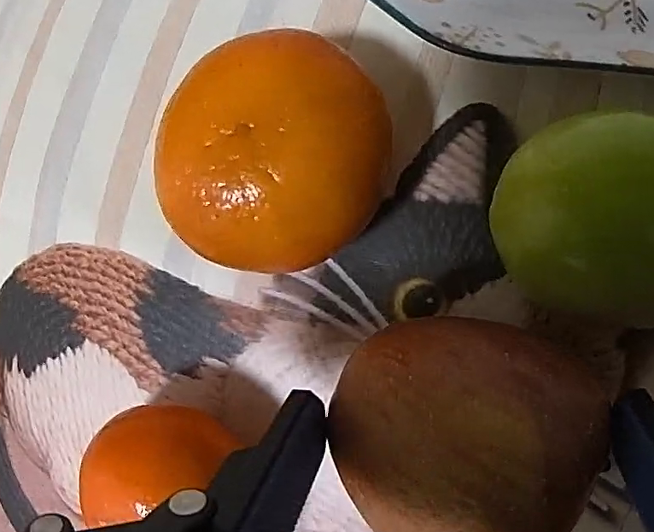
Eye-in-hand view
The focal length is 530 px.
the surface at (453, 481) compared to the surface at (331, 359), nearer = The surface at (453, 481)
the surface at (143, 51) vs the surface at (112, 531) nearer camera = The surface at (112, 531)
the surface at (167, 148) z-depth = 12.2 cm
